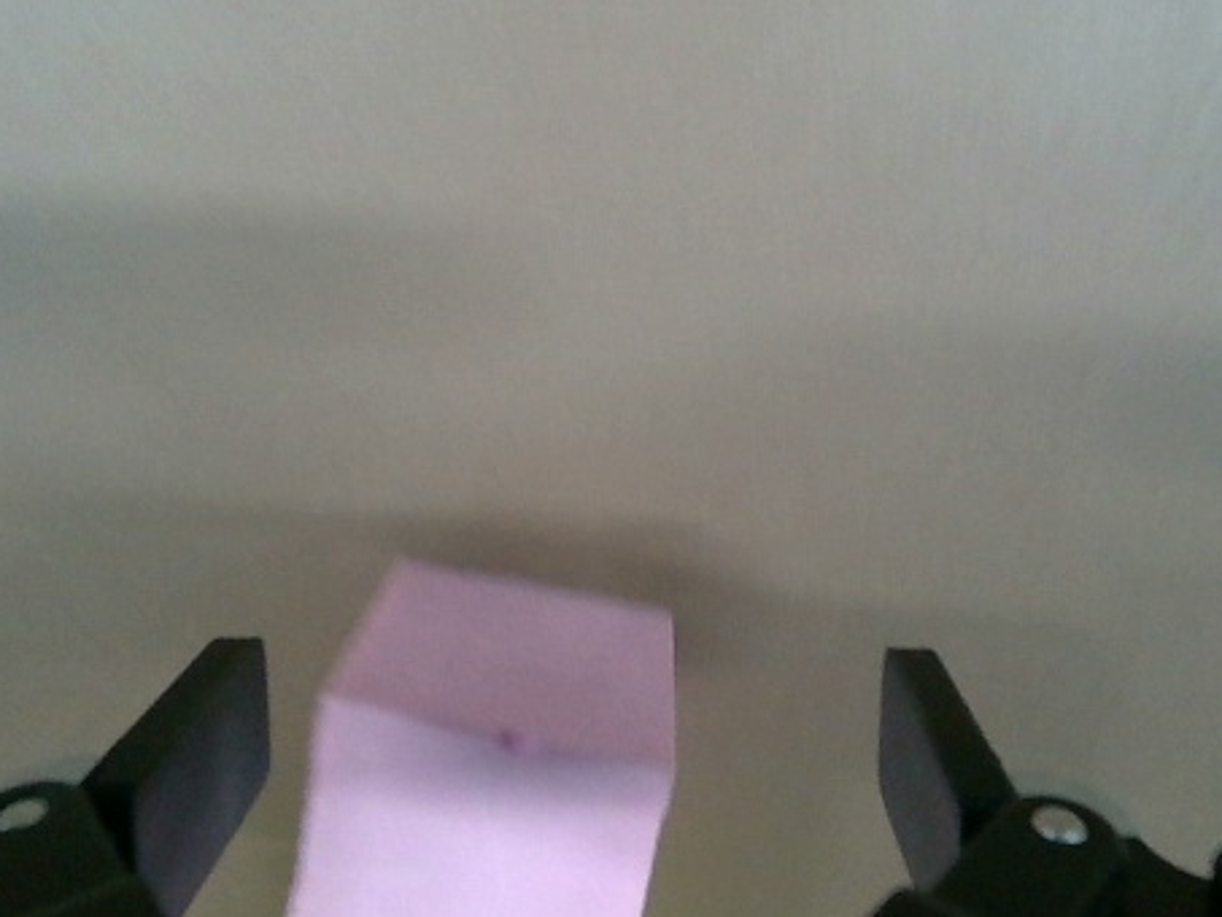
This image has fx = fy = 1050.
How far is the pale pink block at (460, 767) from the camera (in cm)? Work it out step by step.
True size ≈ 6.0 cm
Endpoints: (310, 746), (671, 798)
Apparent size = √((671 − 310)² + (798 − 746)²) = 365 px
Depth = focal length × true size ÷ apparent size = 1050 × 6.0 ÷ 365 = 17.3 cm
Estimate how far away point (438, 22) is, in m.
0.208
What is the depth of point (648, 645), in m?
0.208
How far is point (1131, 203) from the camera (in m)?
0.212
